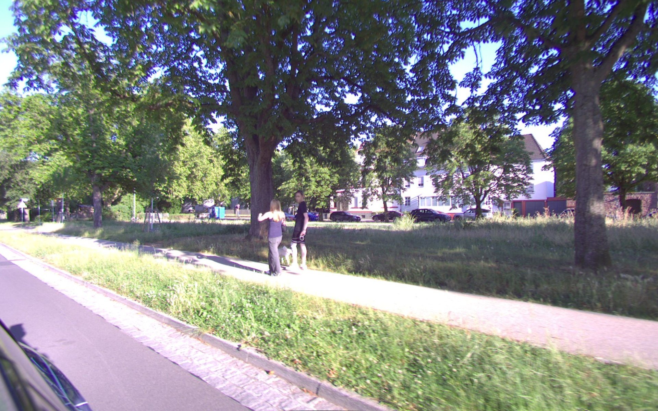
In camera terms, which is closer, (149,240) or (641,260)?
(641,260)

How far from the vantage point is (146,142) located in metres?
27.0

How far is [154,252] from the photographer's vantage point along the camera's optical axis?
1258 centimetres

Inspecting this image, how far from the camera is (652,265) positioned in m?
6.51

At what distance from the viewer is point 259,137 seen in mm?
10712

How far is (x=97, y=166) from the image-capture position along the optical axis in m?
25.4

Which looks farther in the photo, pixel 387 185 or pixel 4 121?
pixel 387 185

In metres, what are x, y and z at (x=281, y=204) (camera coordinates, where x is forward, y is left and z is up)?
(7.15, 0.88, 0.00)

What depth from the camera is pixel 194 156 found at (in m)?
56.4

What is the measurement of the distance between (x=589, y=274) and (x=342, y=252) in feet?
18.0

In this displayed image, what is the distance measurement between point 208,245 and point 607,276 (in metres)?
12.0

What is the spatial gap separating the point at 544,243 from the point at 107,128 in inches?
1315

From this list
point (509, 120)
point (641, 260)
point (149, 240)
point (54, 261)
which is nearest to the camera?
point (641, 260)

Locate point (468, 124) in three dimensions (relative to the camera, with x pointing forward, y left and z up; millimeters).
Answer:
(9648, -4084, 2183)

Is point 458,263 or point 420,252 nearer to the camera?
point 458,263

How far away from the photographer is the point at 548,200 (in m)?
43.4

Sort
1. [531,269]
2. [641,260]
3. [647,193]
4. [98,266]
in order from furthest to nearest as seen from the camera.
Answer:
[647,193]
[98,266]
[641,260]
[531,269]

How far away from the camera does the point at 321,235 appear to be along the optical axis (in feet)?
50.2

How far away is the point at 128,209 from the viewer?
54123 millimetres

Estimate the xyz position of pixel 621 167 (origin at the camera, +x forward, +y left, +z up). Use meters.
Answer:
(22.57, -19.66, 2.33)

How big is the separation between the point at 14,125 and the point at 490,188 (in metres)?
34.4

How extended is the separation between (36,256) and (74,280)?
250 inches

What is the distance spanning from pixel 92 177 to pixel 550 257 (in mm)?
29750
